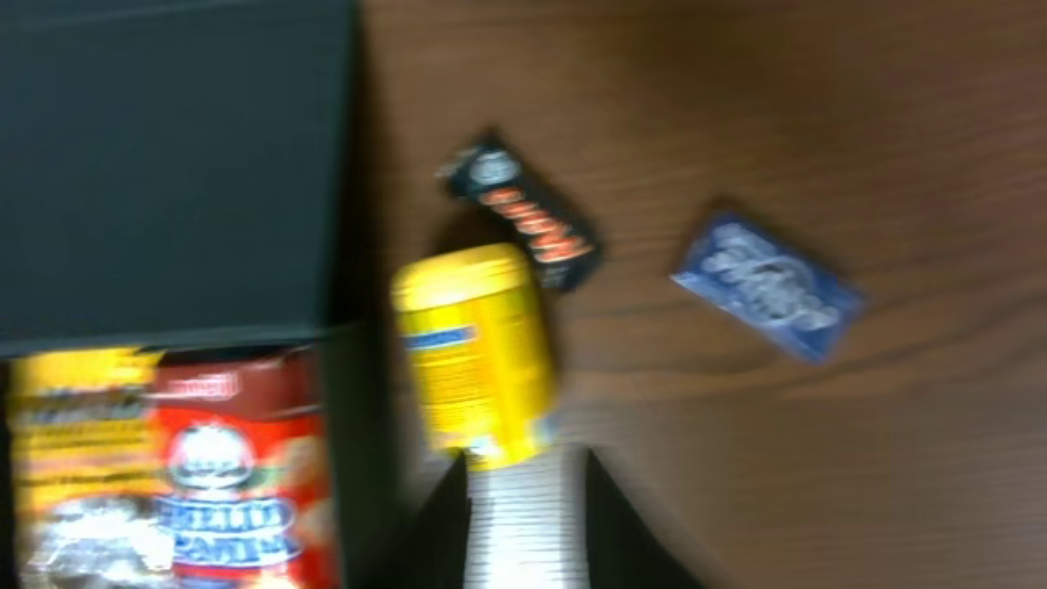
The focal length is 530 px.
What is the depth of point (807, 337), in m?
0.243
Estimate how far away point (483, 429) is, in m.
0.221
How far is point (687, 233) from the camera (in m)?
0.264
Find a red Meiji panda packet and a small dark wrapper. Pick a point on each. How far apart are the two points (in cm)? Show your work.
Red Meiji panda packet: at (246, 501), depth ~ 20.4 cm
Small dark wrapper: at (493, 180), depth ~ 25.2 cm
Offset in the image plane ~ 16.3 cm
Depth offset = 25.2 - 20.4 = 4.8 cm
Straight-line distance = sqrt(offset in the image plane**2 + depth offset**2) = sqrt(16.3**2 + 4.8**2) = 17.0 cm
